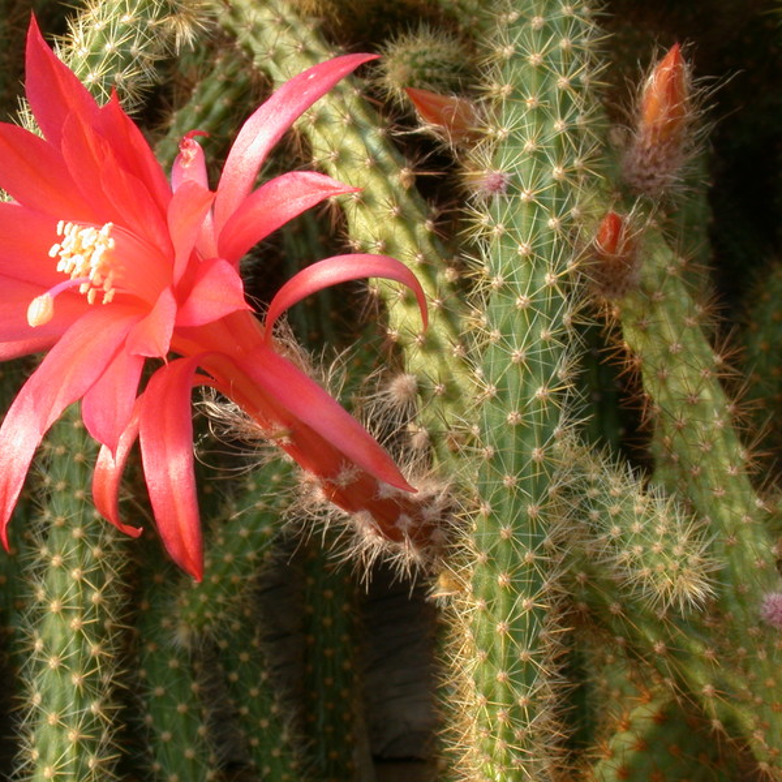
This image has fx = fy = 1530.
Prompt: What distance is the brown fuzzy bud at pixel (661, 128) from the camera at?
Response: 11.3 in.

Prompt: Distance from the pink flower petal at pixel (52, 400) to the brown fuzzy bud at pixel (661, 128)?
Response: 5.3 in.

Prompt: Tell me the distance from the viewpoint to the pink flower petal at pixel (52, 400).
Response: 8.7 in.

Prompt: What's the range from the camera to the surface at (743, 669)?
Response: 10.4 in.

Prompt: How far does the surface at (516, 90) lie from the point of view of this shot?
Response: 10.9 in.

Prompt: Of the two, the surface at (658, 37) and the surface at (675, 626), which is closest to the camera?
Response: The surface at (675, 626).

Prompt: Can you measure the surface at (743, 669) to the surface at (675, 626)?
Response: 0.5 in.

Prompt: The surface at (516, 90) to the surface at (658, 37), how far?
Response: 4.1 in.

